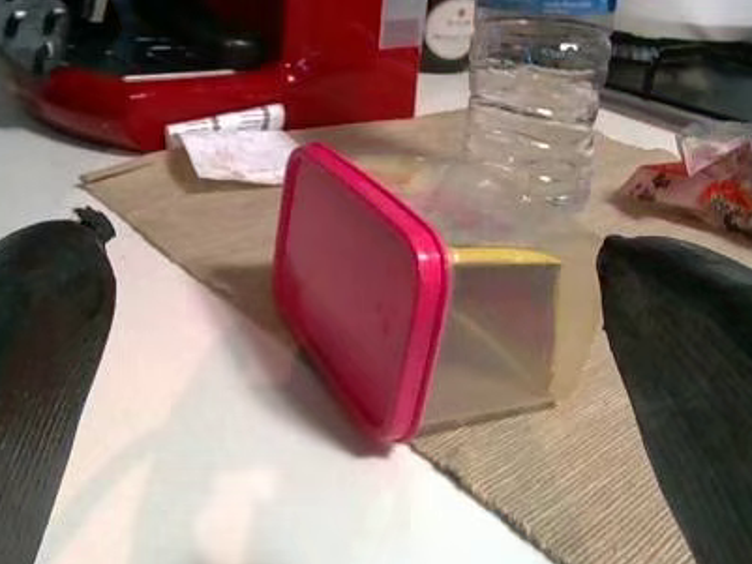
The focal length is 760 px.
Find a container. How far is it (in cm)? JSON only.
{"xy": [430, 334], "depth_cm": 19.2}
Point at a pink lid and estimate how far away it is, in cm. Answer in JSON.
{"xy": [359, 263], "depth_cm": 21.6}
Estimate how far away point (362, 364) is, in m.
0.215
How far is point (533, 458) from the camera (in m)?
0.211
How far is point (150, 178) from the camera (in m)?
0.406
